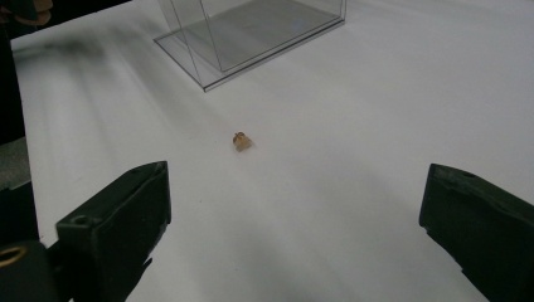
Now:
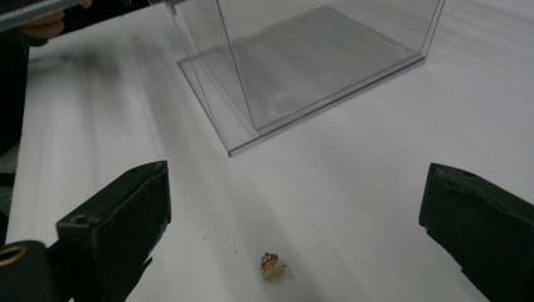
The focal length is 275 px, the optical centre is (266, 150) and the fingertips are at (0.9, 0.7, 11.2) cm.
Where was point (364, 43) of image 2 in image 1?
[299, 14]
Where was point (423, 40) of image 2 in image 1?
[340, 7]
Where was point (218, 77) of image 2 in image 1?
[190, 44]
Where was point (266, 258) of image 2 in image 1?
[235, 134]
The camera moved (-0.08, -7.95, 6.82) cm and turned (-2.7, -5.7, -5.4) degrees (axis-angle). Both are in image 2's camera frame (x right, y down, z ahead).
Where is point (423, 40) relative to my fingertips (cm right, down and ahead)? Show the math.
In image 1: (340, 7)
Lens distortion: small
Without the rotation = (340, 7) rotated by (2.7, 5.7, 5.4) degrees = (387, -6)
Parallax in y = -6 - 40 = -46 px
Pixels from centre = -6 - 150 = -156 px
Depth = (focal length × move down - pixels from centre × move ahead) / parallax = (275 × (-7.95) - (-156) × 6.82) / (-46) = (-2186.25 - (-1063.92)) / (-46) = -1122.33 / (-46) = 24.4 cm
Right of the camera ≈ 14.1 cm
Down from the camera ≈ -9.9 cm
From the fingertips = (right, down, depth) - fingertips = (14.1, -9.9, 24.4) - (0.9, 0.7, 11.2) = (13.2, -10.6, 13.2) cm
If I closed now, would that point be between the fingertips? no
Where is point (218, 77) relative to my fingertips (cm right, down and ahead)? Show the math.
In image 1: (190, 44)
Lens distortion: small
Without the rotation = (190, 44) rotated by (2.7, 5.7, 5.4) degrees = (228, 26)
Parallax in y = 26 - 77 = -51 px
Pixels from centre = 26 - 150 = -124 px
Depth = (focal length × move down - pixels from centre × move ahead) / parallax = (275 × (-7.95) - (-124) × 6.82) / (-51) = (-2186.25 - (-845.68)) / (-51) = -1340.57 / (-51) = 26.3 cm
Right of the camera = (x - centre x) × depth / focal length = (218 - 266) × 26.3 / 275 = -4.6 cm
Down from the camera = (y - centre y) × depth / focal length = (77 - 150) × 26.3 / 275 = -7.0 cm
From the fingertips = (right, down, depth) - fingertips = (-4.6, -7.0, 26.3) - (0.9, 0.7, 11.2) = (-5.5, -7.7, 15.1) cm
If I closed now, would that point be between the fingertips? no
